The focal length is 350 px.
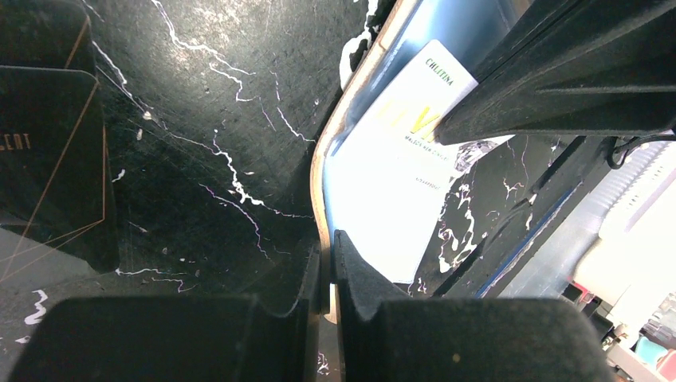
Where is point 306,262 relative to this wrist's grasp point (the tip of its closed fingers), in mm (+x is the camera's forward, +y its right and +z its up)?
(-48, -5, -2)

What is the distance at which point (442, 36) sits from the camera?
0.132 meters

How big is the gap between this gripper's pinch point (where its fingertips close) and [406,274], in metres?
0.075

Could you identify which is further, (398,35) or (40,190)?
(398,35)

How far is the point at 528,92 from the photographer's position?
123mm

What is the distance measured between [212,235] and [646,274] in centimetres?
72.6

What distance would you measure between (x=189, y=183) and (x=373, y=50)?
2.96 inches

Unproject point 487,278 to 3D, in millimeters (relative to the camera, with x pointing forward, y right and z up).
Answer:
(343, 156, -85)

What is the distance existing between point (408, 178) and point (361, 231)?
0.109ft

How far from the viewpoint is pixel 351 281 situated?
0.285ft

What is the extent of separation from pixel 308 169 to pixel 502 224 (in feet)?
0.745

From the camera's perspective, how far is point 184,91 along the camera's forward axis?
9.2cm

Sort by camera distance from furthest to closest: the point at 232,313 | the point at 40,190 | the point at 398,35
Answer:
the point at 398,35, the point at 40,190, the point at 232,313

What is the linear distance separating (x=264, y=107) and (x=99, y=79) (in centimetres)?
4.4

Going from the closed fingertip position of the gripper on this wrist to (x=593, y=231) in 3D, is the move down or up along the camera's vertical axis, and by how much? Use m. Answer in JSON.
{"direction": "down", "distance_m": 0.047}

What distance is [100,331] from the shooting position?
0.103 ft

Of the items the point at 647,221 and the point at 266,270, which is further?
the point at 647,221

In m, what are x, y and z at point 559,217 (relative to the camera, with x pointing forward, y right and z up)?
(0.386, 0.257, -0.026)

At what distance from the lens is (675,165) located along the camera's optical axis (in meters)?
0.579

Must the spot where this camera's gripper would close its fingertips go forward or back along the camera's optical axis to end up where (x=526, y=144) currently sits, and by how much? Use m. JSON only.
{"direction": "forward", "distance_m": 0.090}

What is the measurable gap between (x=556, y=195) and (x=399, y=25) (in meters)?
0.313

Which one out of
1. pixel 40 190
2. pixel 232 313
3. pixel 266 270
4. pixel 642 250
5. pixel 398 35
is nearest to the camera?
pixel 232 313

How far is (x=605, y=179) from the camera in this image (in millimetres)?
440

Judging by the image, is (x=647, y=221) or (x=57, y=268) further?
(x=647, y=221)

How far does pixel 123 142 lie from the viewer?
0.290 ft

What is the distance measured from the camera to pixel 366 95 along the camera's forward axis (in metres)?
0.124

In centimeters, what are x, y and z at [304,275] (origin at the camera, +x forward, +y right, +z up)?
(9.1, -0.7, -2.1)
